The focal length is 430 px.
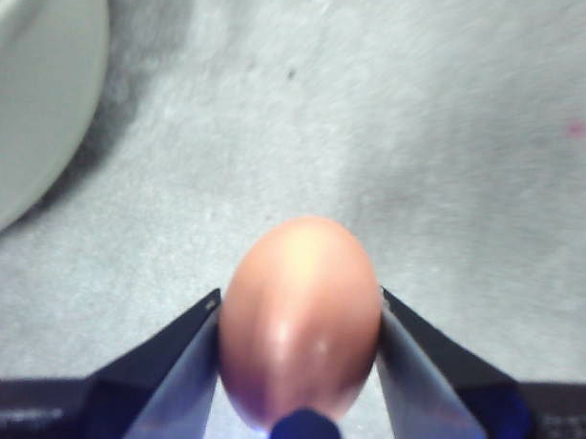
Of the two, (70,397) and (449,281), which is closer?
(70,397)

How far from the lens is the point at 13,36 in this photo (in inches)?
5.54

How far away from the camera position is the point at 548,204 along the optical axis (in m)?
0.232

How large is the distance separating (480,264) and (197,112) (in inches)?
7.18

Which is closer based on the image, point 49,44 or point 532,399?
point 532,399

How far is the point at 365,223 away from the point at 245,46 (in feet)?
0.418

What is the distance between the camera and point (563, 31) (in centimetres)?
24.1

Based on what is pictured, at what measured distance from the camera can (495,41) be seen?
244 mm

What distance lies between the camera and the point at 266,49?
0.840ft

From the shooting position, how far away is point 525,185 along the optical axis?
0.767ft

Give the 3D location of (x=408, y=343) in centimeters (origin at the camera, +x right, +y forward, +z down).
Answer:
(2.7, 9.9, 2.8)

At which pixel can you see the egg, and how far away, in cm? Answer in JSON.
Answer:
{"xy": [302, 318], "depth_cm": 9.8}

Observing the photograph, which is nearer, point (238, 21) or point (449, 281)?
point (449, 281)

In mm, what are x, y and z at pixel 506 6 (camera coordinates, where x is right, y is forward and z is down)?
(122, 245, -123)

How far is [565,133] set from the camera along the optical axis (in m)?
0.235

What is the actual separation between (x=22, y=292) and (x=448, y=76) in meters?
0.274

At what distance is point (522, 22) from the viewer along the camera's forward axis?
243 mm

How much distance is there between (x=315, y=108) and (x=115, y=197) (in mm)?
128
